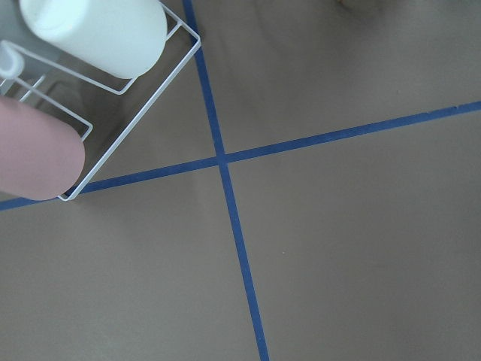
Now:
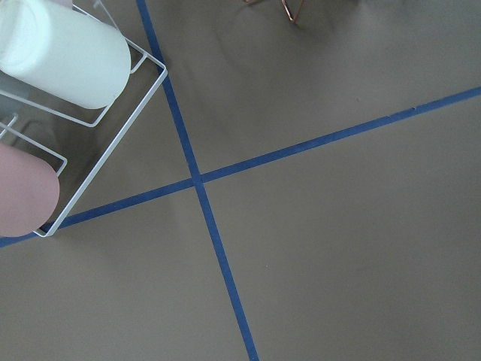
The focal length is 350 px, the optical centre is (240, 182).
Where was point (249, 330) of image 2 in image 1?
[259, 312]
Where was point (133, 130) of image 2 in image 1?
[161, 101]
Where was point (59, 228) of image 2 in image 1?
[81, 193]
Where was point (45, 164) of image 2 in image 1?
[70, 128]
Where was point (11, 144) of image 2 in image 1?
[35, 106]
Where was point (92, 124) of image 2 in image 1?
[119, 91]
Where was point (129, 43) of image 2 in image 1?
[165, 9]
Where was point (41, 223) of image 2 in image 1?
[66, 188]
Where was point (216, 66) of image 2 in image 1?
[252, 41]
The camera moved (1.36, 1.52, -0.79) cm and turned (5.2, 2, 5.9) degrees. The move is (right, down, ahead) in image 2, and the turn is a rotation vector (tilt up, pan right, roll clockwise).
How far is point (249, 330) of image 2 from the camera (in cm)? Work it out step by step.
Match in image 1: (259, 312)
Lens distortion: small
Without the rotation = (259, 312) rotated by (-5.2, -2, -5.9) degrees = (263, 347)
Disparity in y = 347 - 330 = 17 px
Pixels from centre = 347 - 182 = 165 px
Depth = (focal length × move down - pixels from centre × move ahead) / disparity = (350 × 1.52 - 165 × (-0.79)) / 17 = (532 - (-130.35)) / 17 = 662.35 / 17 = 39.0 cm
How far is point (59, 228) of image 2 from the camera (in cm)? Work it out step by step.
Match in image 1: (81, 193)
Lens distortion: small
Without the rotation = (81, 193) rotated by (-5.2, -2, -5.9) degrees = (68, 243)
Disparity in y = 243 - 228 = 15 px
Pixels from centre = 243 - 182 = 61 px
Depth = (focal length × move down - pixels from centre × move ahead) / disparity = (350 × 1.52 - 61 × (-0.79)) / 15 = (532 - (-48.19)) / 15 = 580.19 / 15 = 38.7 cm
